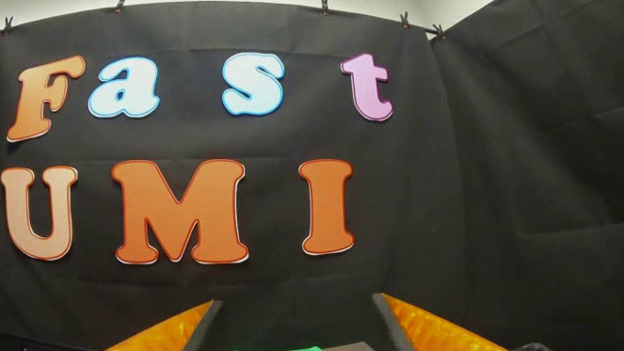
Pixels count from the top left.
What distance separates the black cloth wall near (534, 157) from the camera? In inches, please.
Roughly 34.0 in

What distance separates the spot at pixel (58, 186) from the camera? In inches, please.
Roughly 27.5 in

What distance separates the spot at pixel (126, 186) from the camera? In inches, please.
Roughly 30.5 in

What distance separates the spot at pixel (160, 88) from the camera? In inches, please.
Roughly 34.3 in

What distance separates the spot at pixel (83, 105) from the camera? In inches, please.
Roughly 30.3 in

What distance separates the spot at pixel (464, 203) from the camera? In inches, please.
Roughly 45.8 in

